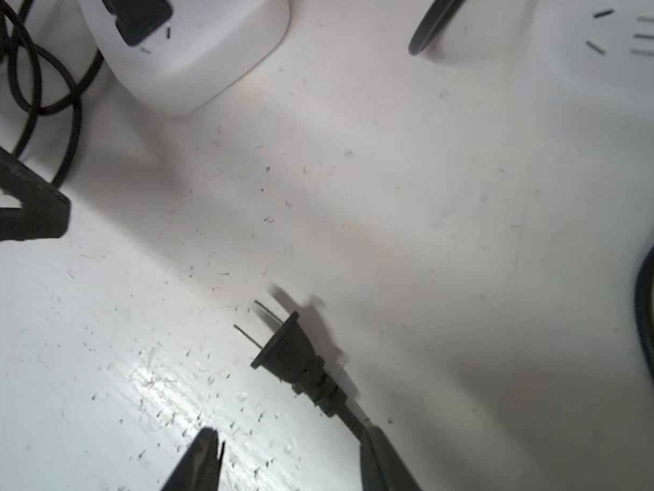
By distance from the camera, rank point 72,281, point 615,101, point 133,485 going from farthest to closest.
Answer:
1. point 72,281
2. point 133,485
3. point 615,101

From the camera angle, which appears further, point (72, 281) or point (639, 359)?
point (72, 281)

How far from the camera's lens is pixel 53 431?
169 mm

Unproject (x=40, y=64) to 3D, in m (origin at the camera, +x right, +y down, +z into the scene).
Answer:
(-0.186, -0.110, 0.213)

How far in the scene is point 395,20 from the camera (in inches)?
7.25

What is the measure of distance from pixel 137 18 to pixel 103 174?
0.08m

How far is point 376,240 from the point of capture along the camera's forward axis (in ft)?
0.54

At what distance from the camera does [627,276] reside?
5.95 inches

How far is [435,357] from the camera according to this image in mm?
154

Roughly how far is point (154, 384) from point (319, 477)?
86 millimetres

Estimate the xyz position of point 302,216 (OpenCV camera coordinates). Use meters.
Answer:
(-0.012, -0.013, 0.172)

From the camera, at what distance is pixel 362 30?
186 millimetres

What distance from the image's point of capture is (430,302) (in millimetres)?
158

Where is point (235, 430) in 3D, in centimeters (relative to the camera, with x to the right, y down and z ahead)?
(-4.2, 7.7, 15.8)

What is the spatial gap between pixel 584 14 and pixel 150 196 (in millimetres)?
202

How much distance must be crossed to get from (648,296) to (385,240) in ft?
0.32

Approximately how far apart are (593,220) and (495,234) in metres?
0.04

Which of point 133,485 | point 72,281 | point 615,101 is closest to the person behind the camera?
point 615,101

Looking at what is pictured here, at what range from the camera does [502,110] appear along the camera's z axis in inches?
6.65

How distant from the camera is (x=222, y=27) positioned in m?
0.16

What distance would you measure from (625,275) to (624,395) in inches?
1.63

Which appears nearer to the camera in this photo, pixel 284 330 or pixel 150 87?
pixel 284 330
